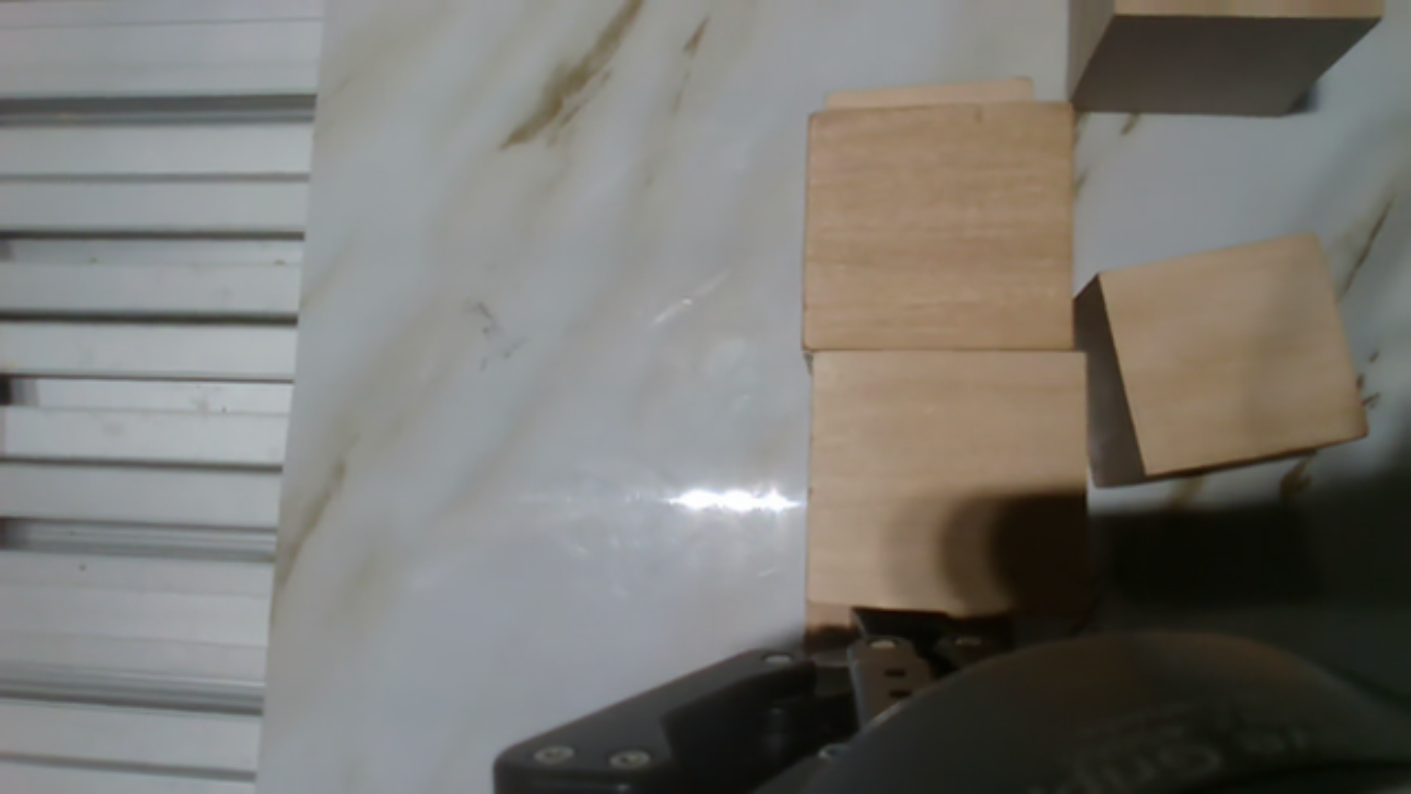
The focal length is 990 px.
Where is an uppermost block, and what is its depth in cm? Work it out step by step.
Pixel: (938, 239)
Opposite edges: (808, 226), (1070, 226)
Span in pixels = 1070 - 808 = 262 px
Actual span ≈ 4.9 cm
Depth = focal length × actual span / span in pixels = 990 × 4.9 / 262 = 18.5 cm
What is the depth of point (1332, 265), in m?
0.273
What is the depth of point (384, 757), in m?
0.289
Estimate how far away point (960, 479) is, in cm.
18.4
